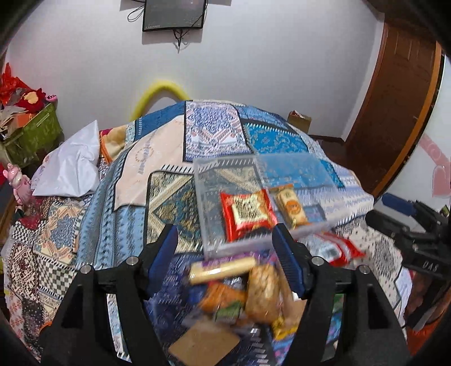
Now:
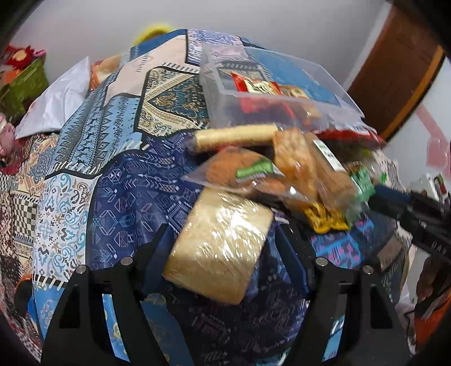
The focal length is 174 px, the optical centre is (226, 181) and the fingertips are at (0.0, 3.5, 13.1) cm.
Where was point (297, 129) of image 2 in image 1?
[269, 267]
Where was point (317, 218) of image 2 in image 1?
[279, 329]
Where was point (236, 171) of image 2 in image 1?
[216, 310]
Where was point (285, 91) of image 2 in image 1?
[275, 197]
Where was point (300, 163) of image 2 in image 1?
[262, 309]
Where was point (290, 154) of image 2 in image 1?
[256, 300]
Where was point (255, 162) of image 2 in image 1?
[230, 305]
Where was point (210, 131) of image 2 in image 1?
[200, 269]
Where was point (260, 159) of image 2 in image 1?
[234, 302]
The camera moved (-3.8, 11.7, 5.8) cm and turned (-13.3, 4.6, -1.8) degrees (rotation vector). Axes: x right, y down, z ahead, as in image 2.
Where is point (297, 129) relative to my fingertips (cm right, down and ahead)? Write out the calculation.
Match in image 1: (269, 267)
Lens distortion: too large to triangulate
Depth ≈ 16.5 cm
Right of the camera ≈ 7.5 cm
Down from the camera ≈ -5.4 cm
From the fingertips = (right, down, depth) − fingertips = (7.5, -5.4, 16.5) − (0.0, 3.5, 13.1) = (7.5, -8.9, 3.4) cm
Between the fingers? no
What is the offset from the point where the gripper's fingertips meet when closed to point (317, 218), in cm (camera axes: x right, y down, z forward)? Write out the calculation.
Match in image 1: (279, 329)
Lens distortion: too large to triangulate
Depth ≈ 13.5 cm
Right of the camera ≈ 8.0 cm
Down from the camera ≈ 3.3 cm
From the fingertips = (right, down, depth) − fingertips = (8.0, 3.3, 13.5) − (0.0, 3.5, 13.1) = (8.0, -0.2, 0.4) cm
Between the fingers? no
